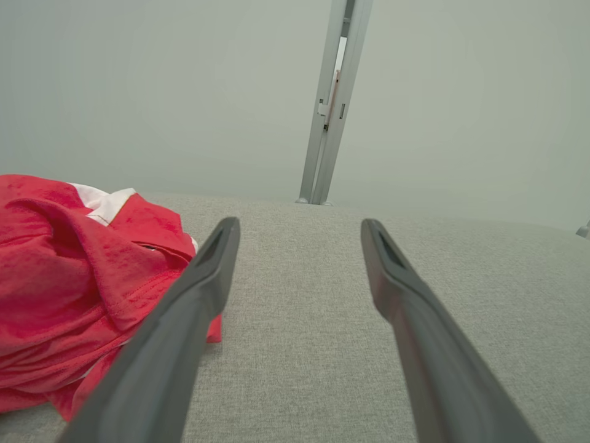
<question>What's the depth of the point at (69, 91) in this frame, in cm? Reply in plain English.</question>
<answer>Depth: 63 centimetres.</answer>
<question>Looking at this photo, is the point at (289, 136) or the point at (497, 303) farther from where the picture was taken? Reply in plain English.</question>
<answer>It's the point at (289, 136).</answer>
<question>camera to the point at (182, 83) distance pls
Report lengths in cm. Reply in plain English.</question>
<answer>Depth: 65 centimetres.</answer>
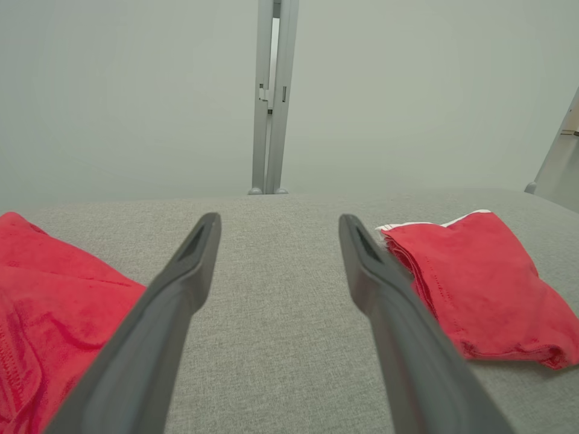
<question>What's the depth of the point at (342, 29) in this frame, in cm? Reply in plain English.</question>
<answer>Depth: 64 centimetres.</answer>
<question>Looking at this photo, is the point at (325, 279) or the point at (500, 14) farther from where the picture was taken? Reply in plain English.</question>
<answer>It's the point at (500, 14).</answer>
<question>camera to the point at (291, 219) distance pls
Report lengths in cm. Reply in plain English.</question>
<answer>Depth: 40 centimetres.</answer>
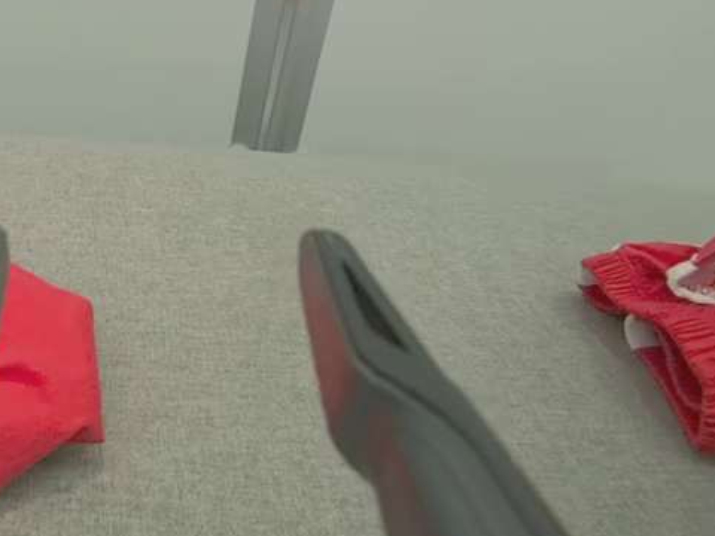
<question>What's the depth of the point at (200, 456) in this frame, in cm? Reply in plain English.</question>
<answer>Depth: 26 centimetres.</answer>
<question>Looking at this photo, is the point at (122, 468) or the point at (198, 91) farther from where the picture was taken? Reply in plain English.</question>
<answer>It's the point at (198, 91).</answer>
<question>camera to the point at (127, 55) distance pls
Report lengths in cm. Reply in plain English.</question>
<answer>Depth: 72 centimetres.</answer>
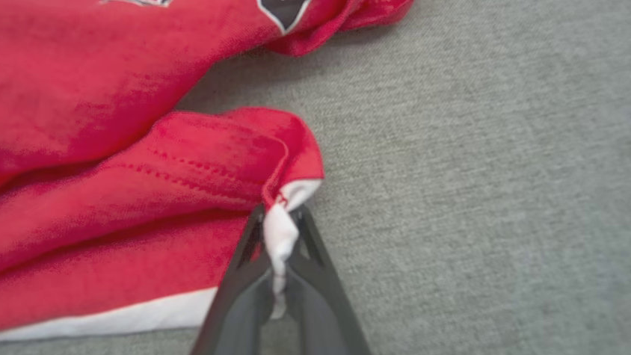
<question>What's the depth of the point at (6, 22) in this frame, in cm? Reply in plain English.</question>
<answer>Depth: 8 centimetres.</answer>
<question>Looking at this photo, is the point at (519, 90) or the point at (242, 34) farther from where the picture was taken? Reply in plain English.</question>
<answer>It's the point at (519, 90).</answer>
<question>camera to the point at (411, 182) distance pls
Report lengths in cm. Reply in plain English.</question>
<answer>Depth: 10 centimetres.</answer>
